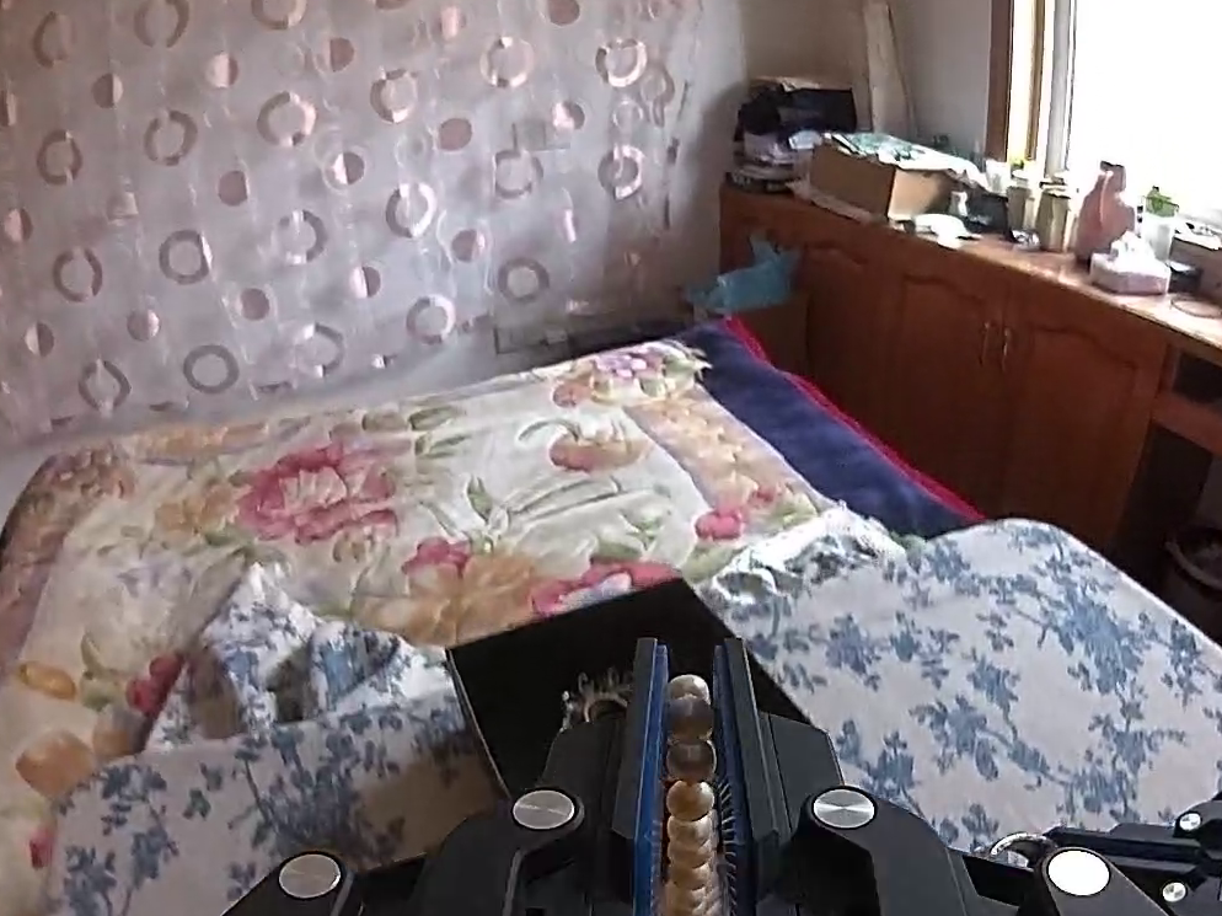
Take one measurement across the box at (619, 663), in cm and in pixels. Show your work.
Actual span ~ 13.4 cm
Endpoints: (473, 727), (719, 620)
Span in pixels = sqrt((719 - 473)**2 + (727 - 620)**2) = 268 px
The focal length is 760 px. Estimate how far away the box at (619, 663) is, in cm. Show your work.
Distance = focal length * actual span / span in pixels = 760 * 13.4 / 268 = 38.0 cm
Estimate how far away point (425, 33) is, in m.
1.656
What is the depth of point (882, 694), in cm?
39.1
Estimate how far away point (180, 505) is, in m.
1.035
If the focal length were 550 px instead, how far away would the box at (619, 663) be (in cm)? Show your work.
Distance = focal length * actual span / span in pixels = 550 * 13.4 / 268 = 27.5 cm
